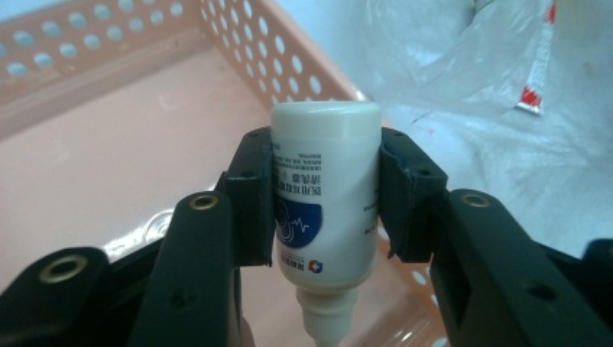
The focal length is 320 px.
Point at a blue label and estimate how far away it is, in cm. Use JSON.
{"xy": [298, 216], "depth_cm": 9.3}
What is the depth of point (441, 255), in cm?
7.7
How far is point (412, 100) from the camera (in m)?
0.240
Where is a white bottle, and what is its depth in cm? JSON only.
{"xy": [326, 133], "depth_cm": 8.6}
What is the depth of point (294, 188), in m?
0.092
